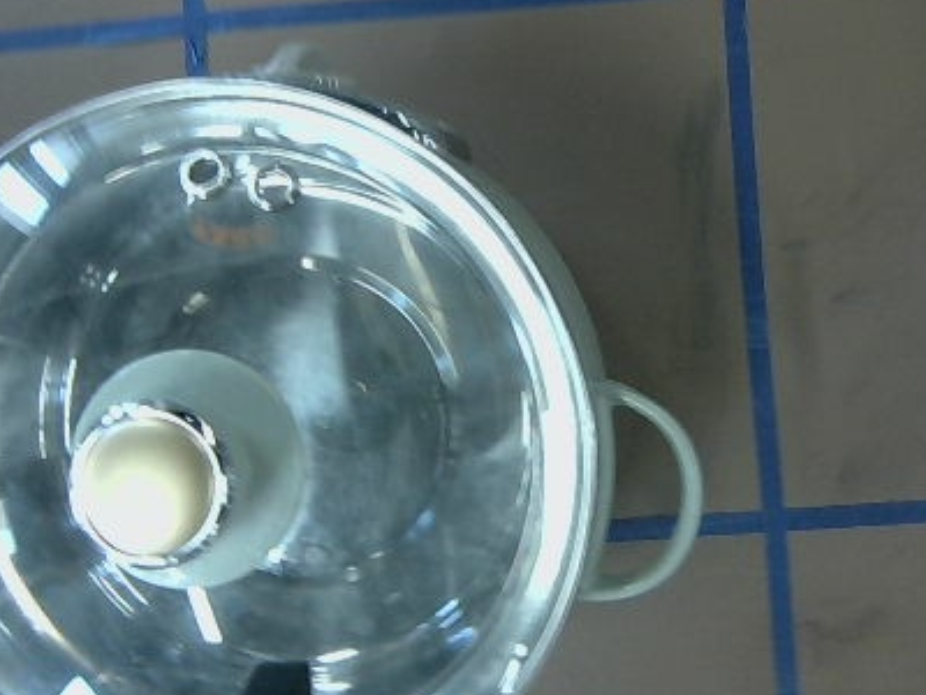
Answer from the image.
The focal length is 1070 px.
The left-right offset of the lid with respect to the end effector is eleven centimetres left.
The approach depth from the fingertips to the lid is about fifteen centimetres.
Looking down the gripper's axis, the fingertips are behind the pot handle at (626, 587) by thirty centimetres.
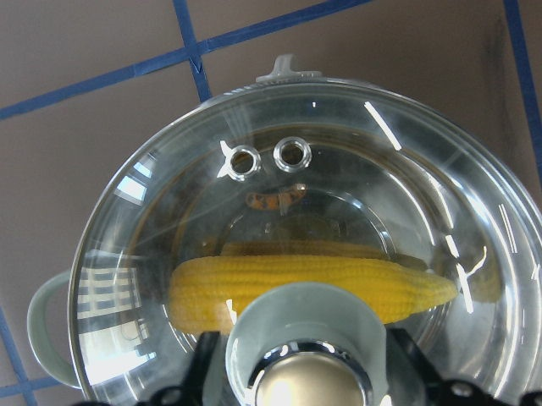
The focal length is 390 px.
The left-right offset of the corn at (212, 288) with respect to the end effector is five centimetres left.
The approach depth from the fingertips to the corn at (212, 288) is about six centimetres.
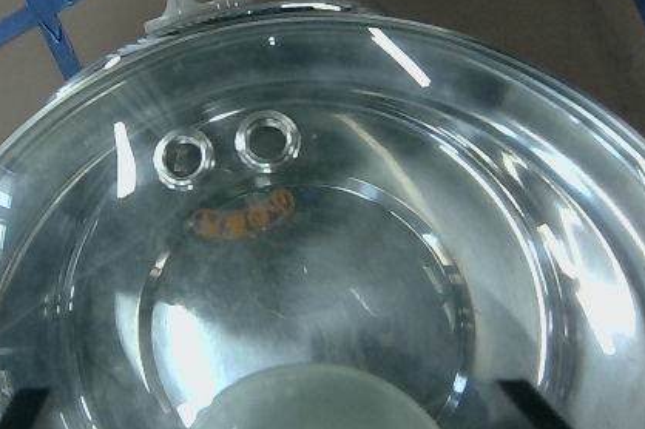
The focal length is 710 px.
The left-right offset of the lid with respect to the end effector is seven centimetres right.
The approach depth from the fingertips to the lid is about seven centimetres.
